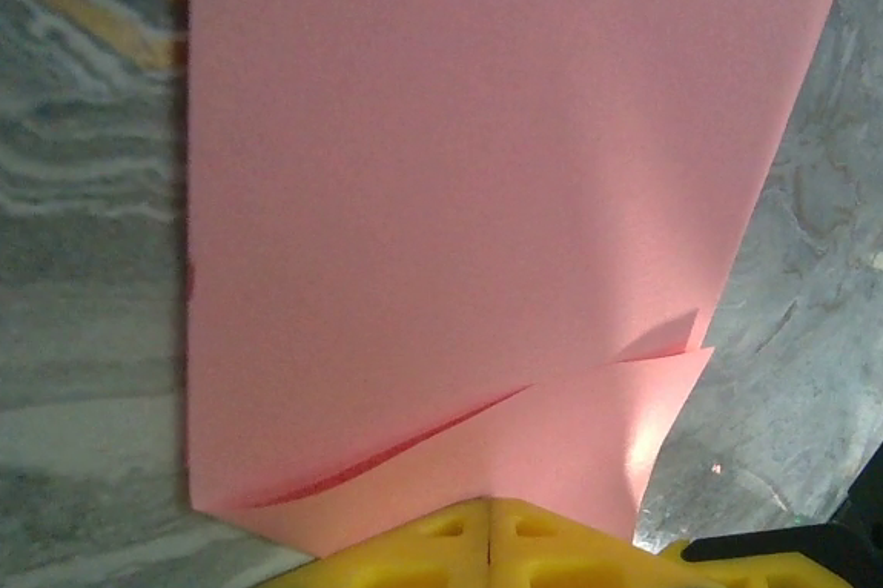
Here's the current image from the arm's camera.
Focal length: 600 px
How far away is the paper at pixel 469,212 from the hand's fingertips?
5.1 centimeters
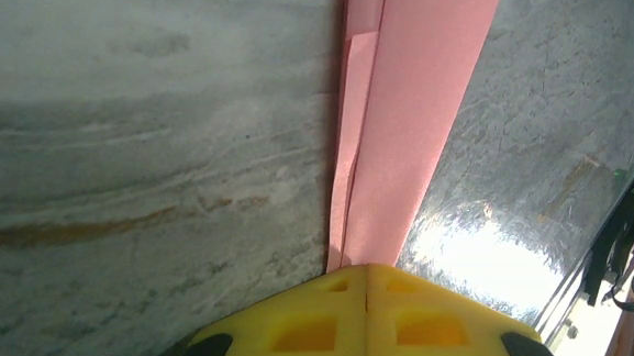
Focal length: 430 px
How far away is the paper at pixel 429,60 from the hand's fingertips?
5.0 centimeters
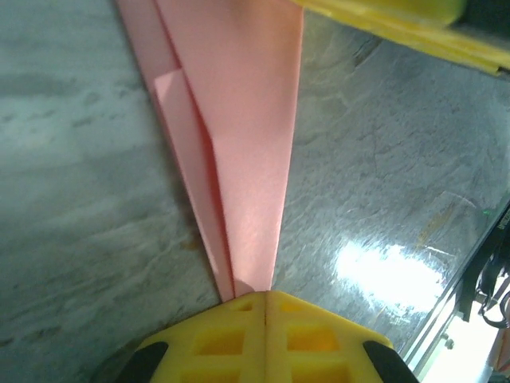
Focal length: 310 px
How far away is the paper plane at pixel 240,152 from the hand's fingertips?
4.9 centimeters
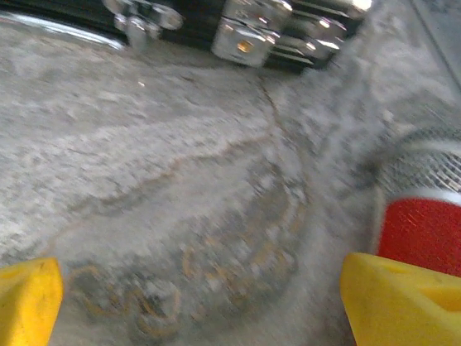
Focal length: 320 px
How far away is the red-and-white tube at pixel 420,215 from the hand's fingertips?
9.7 centimeters
